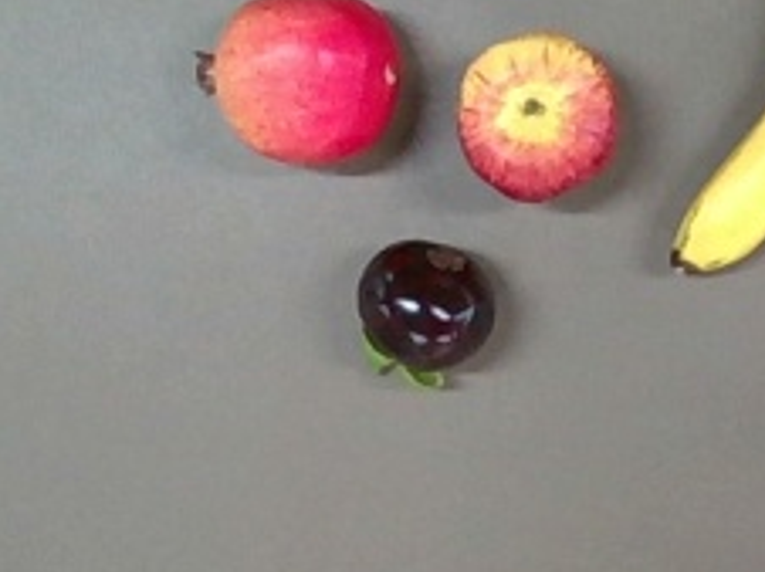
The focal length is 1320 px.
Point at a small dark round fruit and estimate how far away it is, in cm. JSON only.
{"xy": [424, 299], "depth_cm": 57.0}
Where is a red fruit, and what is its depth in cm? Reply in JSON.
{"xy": [299, 72], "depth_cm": 54.1}
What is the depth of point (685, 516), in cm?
63.1
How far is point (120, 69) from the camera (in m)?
0.613
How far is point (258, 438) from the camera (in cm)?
63.9
